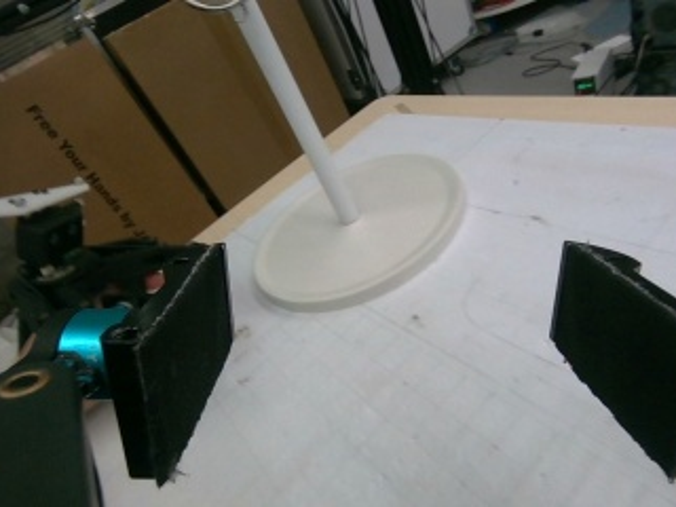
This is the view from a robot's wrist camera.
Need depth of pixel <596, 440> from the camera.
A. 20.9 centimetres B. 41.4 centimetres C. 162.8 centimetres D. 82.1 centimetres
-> A
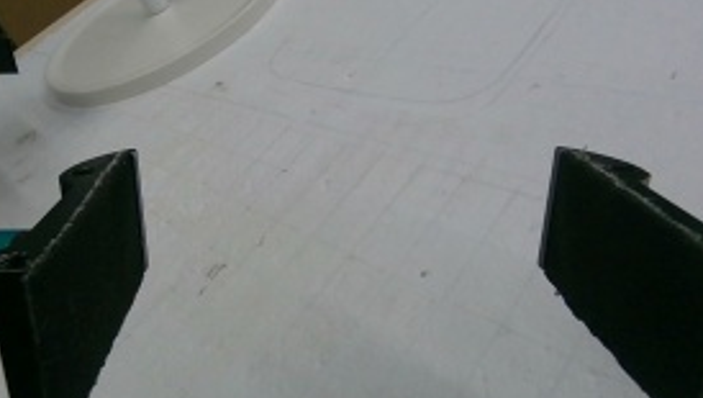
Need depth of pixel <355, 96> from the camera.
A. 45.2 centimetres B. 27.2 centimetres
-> B
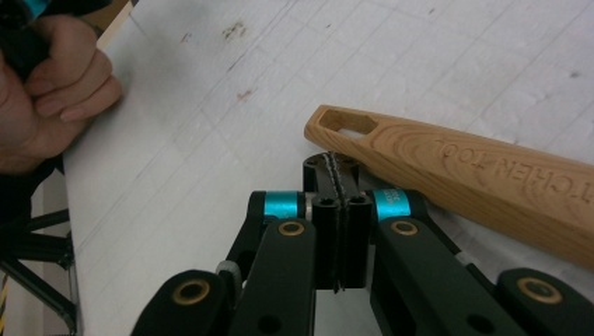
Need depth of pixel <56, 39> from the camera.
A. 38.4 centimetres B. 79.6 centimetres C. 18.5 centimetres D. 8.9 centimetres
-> C
